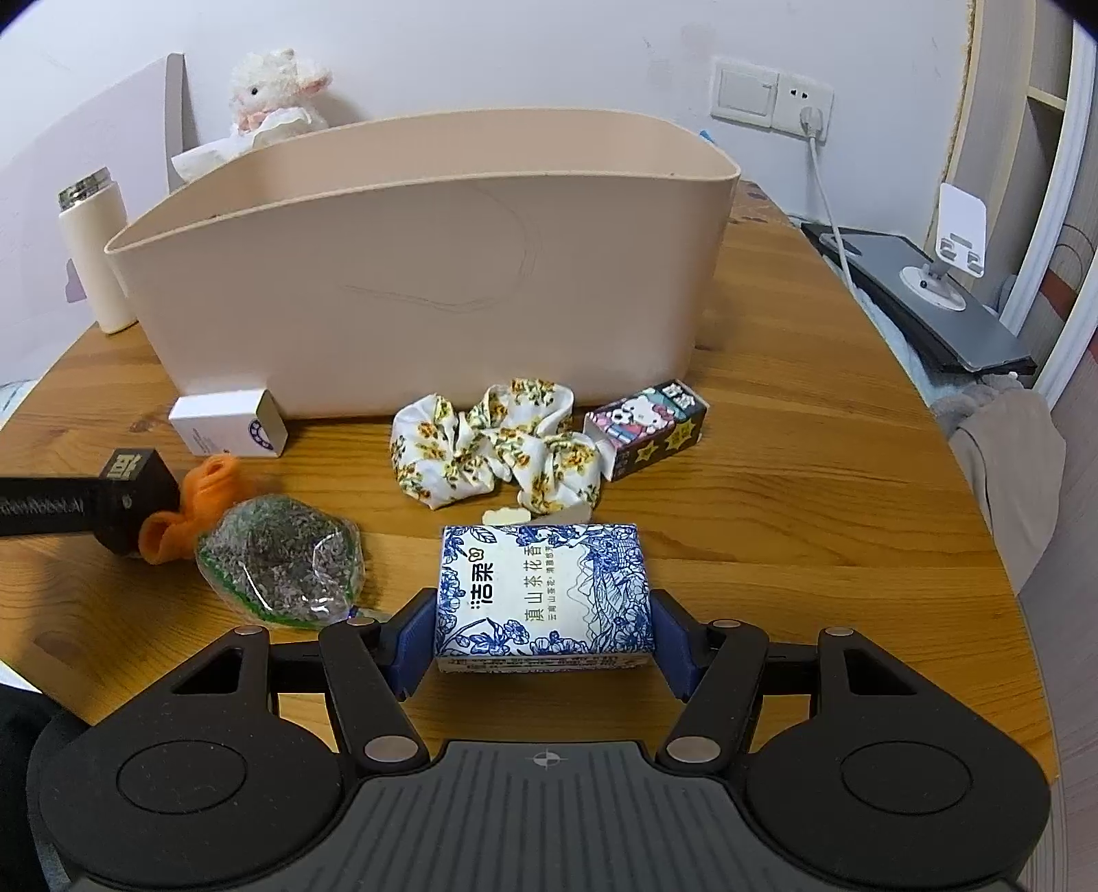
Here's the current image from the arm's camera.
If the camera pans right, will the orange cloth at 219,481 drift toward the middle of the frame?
No.
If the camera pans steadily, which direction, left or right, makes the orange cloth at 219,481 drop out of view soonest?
Right.
